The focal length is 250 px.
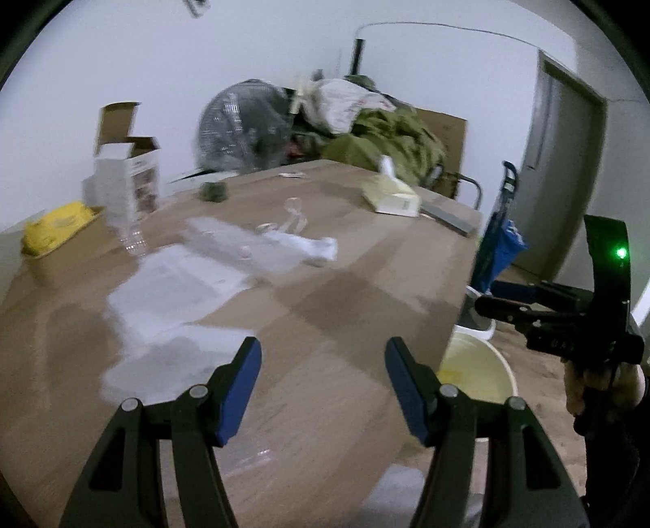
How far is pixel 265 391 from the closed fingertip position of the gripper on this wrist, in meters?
0.074

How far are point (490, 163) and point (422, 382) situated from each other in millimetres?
2192

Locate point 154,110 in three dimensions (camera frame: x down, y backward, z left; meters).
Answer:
(-0.487, -0.486, 0.490)

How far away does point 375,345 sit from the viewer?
21.8 centimetres

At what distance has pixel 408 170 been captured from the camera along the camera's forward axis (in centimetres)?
79.7

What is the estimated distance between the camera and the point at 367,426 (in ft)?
0.501

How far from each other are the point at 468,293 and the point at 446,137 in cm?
135.4

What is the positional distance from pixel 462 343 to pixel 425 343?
0.277m

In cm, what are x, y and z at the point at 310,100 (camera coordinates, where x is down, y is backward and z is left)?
(-74.5, -86.7, 4.2)

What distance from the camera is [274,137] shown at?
0.727 metres

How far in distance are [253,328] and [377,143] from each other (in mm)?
874

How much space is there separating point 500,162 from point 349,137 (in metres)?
1.579

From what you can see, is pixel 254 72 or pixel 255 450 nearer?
pixel 255 450

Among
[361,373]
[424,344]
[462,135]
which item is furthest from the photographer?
[462,135]

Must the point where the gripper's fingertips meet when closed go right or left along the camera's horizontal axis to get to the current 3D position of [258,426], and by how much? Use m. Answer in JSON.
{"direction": "left", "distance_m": 0.042}

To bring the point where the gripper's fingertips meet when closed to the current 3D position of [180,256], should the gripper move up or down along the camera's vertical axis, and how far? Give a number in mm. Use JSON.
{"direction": "up", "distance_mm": 57}

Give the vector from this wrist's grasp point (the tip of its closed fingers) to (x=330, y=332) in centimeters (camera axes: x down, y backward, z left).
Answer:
(1.7, -9.3, -0.9)

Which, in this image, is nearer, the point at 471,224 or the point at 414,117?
the point at 471,224

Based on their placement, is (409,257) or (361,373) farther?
(409,257)

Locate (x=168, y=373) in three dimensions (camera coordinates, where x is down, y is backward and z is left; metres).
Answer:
(0.077, -0.159, 0.121)

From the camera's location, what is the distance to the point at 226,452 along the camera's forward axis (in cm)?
12.3

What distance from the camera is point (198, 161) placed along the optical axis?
747 mm

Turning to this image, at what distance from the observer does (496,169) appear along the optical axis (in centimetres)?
152.8

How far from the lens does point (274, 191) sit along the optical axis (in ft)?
1.727

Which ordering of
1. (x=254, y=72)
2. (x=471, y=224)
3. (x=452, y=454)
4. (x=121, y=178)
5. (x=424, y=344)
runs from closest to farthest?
(x=452, y=454), (x=424, y=344), (x=121, y=178), (x=471, y=224), (x=254, y=72)

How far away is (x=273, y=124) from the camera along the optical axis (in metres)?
0.717

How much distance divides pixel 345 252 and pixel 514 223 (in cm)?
248.5
